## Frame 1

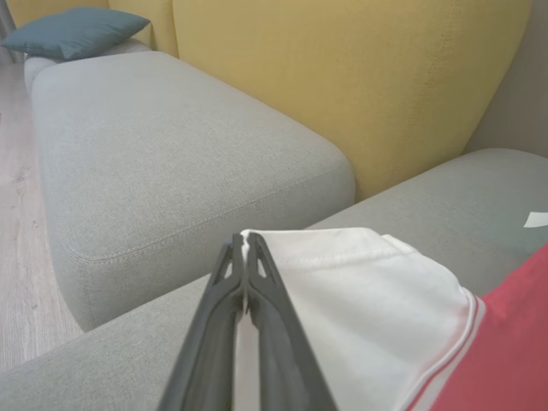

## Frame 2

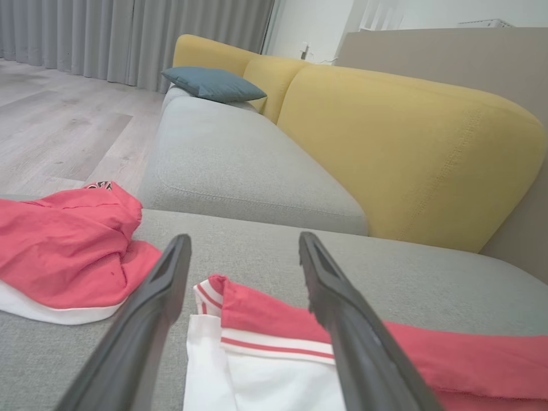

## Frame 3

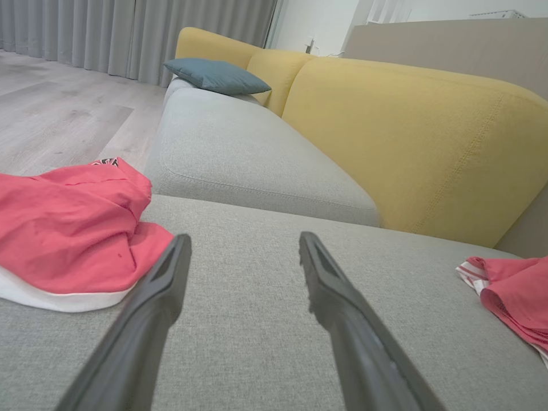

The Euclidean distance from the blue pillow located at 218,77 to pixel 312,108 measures 59.1 cm.
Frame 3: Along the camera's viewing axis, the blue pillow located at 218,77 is 151.3 cm out.
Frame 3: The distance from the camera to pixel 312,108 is 127.0 cm.
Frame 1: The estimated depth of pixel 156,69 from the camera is 94.2 cm.
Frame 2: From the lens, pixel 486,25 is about 98.3 cm away.
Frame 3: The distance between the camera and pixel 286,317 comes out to 22.9 cm.
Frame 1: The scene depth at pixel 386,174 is 61.5 cm.
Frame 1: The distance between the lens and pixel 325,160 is 56.0 cm.
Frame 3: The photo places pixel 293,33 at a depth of 253.7 cm.
